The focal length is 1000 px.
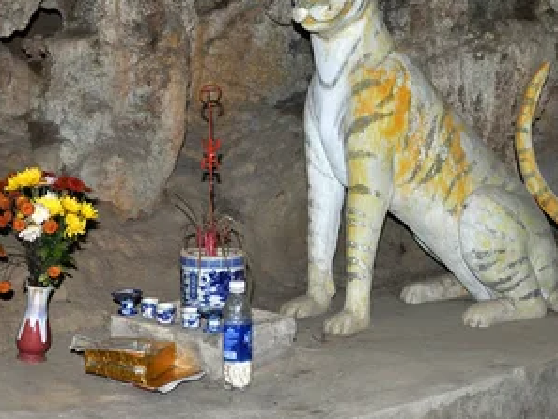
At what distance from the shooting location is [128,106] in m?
6.29

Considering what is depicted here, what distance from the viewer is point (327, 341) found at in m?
4.85

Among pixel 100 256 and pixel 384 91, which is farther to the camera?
pixel 100 256

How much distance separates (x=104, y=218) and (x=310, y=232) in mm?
1495

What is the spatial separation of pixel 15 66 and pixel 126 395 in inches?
118

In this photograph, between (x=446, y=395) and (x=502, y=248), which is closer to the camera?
(x=446, y=395)

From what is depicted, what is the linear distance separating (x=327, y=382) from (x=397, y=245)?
2.61m

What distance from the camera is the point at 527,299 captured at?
5322 millimetres

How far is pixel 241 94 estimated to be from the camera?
22.9ft

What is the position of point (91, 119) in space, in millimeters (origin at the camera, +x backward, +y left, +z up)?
(-6233, 1164, 560)

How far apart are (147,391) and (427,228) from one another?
1804 millimetres

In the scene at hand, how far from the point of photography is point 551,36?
6.48 m

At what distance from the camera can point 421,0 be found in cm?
670

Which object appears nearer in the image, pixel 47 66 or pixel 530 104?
pixel 530 104

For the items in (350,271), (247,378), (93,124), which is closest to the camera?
(247,378)

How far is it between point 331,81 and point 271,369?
4.78 feet

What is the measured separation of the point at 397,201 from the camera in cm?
509

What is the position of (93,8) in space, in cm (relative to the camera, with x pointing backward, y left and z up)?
(-619, 115, 124)

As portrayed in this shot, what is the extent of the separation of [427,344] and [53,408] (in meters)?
1.87

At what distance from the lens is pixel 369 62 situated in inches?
192

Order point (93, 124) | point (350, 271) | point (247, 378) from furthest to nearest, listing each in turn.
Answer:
point (93, 124) → point (350, 271) → point (247, 378)

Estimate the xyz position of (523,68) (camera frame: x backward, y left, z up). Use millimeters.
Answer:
(-6448, -1593, 919)

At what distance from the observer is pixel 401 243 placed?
6.76m
